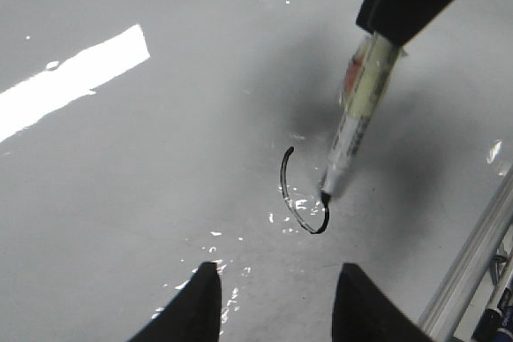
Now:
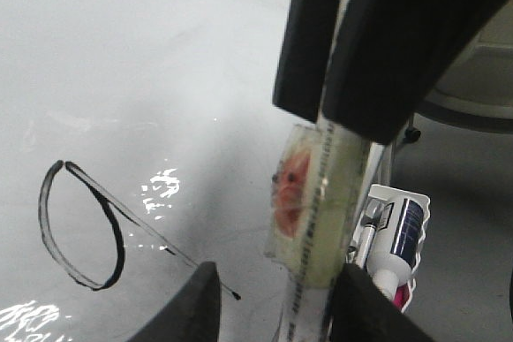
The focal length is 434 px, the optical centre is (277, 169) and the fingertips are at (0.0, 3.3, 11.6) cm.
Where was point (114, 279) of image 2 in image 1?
[322, 229]
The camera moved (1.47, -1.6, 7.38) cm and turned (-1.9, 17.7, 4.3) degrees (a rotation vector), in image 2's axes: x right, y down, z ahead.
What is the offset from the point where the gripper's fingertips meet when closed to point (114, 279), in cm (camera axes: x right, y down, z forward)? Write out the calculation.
Same point in image 1: (322, 229)
Lens distortion: small
Corrected for the turn = (322, 229) rotated by (1.9, -17.7, -4.3) degrees = (191, 217)
Parallax in x = 191 - 114 = 77 px
Pixels from centre = 191 - 277 = -86 px
Depth = (focal length * move right - pixels from centre * move ahead) / parallax = (434 * 1.47 - (-86) * 7.38) / 77 = (637.98 - (-634.68)) / 77 = 1272.66 / 77 = 16.5 cm
Right of the camera = (x - centre x) * depth / focal length = (114 - 277) * 16.5 / 434 = -6.2 cm
Down from the camera = (y - centre y) * depth / focal length = (279 - 169) * 16.5 / 434 = 4.2 cm
From the fingertips = (right, down, depth) - fingertips = (-6.2, 4.2, 16.5) - (0.0, 3.3, 11.6) = (-6.2, 0.9, 4.9) cm
Between the fingers? no
